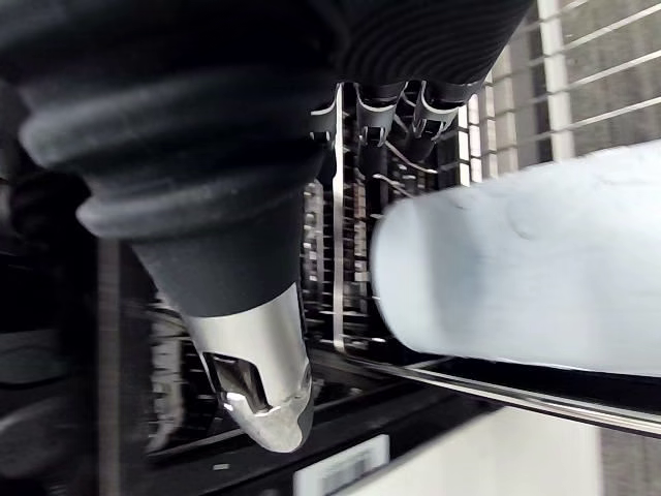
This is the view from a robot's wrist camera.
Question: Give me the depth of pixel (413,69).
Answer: 7.6 centimeters

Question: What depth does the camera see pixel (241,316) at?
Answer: 6.7 centimeters

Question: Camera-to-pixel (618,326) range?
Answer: 7.8 centimeters

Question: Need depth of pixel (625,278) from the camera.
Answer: 7.6 centimeters

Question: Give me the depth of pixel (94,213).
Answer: 5.4 centimeters

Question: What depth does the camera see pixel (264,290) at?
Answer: 6.7 centimeters

